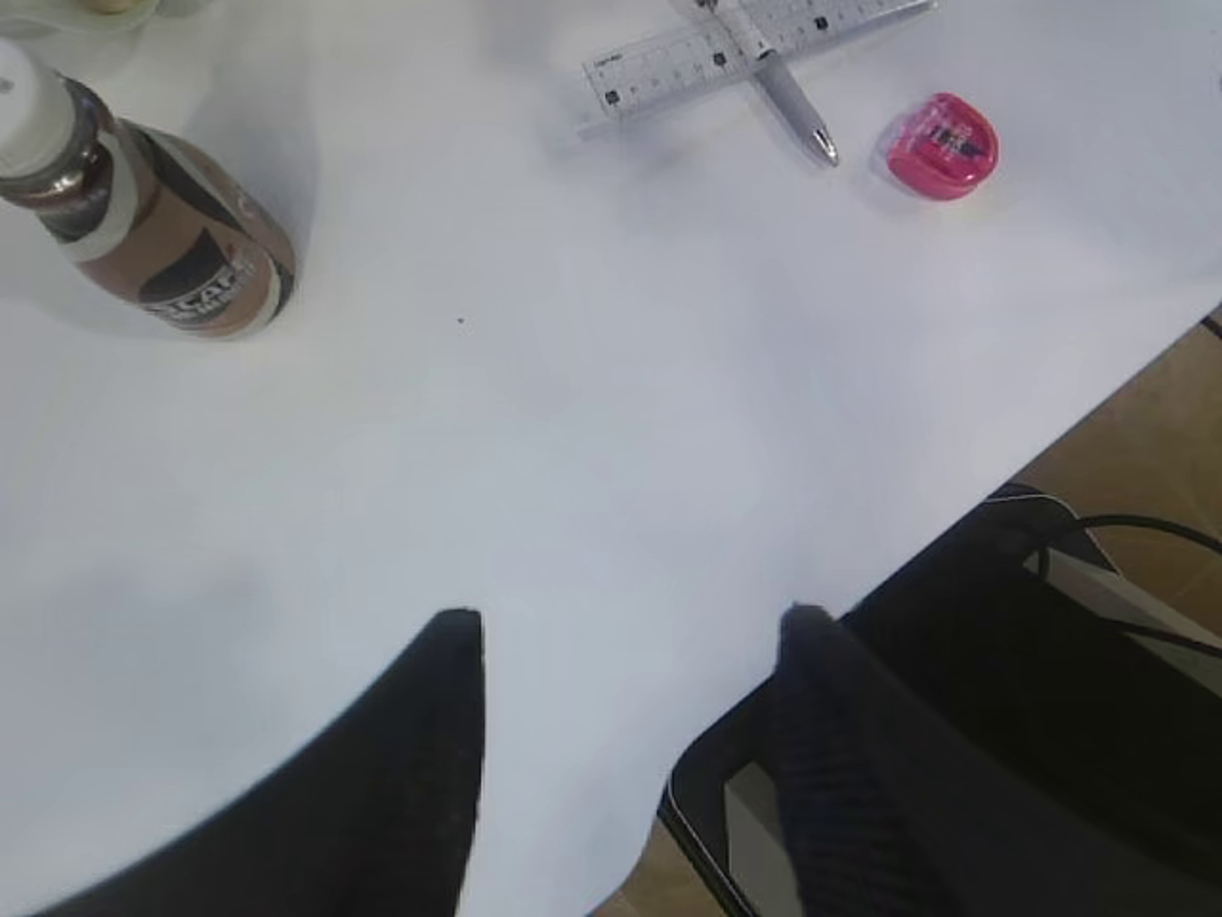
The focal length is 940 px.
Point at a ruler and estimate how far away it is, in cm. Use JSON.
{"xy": [669, 67], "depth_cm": 40.6}
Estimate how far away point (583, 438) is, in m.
0.387
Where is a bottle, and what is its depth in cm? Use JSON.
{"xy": [142, 211], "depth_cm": 28.0}
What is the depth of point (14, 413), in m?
0.380
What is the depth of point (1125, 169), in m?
0.409
